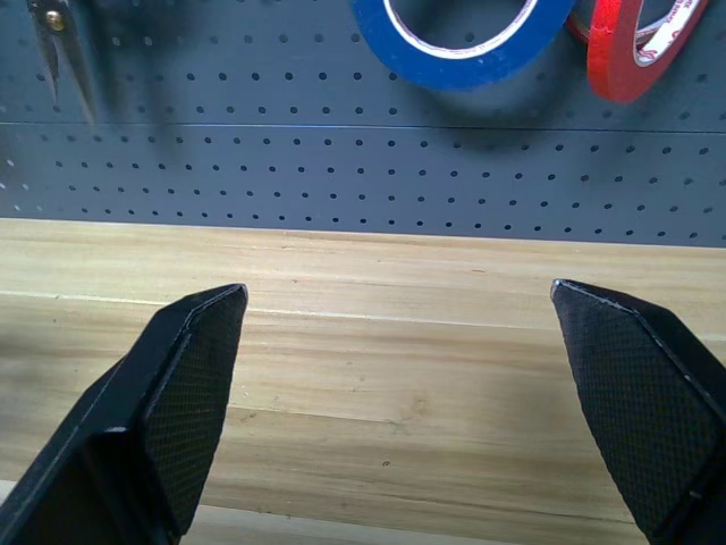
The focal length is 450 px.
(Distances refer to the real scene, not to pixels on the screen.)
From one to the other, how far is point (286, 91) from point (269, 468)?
24.8cm

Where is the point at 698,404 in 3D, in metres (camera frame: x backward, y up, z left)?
(-0.060, -0.018, -0.046)

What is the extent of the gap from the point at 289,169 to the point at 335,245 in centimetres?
7.5

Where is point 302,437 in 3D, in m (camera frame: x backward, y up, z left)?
(-0.246, -0.091, 0.031)

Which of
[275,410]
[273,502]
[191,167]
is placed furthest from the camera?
[191,167]

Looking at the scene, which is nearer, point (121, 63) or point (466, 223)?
point (121, 63)

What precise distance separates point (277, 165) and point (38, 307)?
0.215 m

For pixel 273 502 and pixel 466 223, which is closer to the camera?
pixel 273 502

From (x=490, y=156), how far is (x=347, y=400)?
0.686ft

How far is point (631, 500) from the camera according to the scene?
7.3cm

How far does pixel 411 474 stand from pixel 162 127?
0.312 meters

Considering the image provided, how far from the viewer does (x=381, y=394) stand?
0.263 meters

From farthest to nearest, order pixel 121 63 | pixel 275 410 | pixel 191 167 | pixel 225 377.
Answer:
pixel 191 167
pixel 121 63
pixel 275 410
pixel 225 377

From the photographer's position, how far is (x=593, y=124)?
0.310 m

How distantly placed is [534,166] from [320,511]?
27.8cm

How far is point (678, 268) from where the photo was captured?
31.6cm

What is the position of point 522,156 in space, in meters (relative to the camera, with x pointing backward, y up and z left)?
(-0.334, 0.087, -0.124)

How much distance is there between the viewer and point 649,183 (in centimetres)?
33.7

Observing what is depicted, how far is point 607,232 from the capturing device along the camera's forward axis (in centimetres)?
36.7

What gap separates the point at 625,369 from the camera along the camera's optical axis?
0.075 meters

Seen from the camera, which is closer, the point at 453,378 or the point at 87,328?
the point at 453,378

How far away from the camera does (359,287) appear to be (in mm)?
331

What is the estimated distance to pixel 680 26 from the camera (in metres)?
0.251
